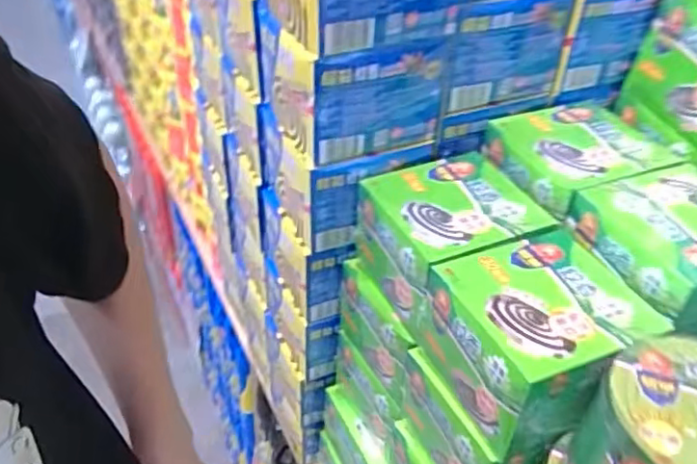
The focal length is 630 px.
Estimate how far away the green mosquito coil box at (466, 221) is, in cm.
60.9
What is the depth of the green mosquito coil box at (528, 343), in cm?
51.9
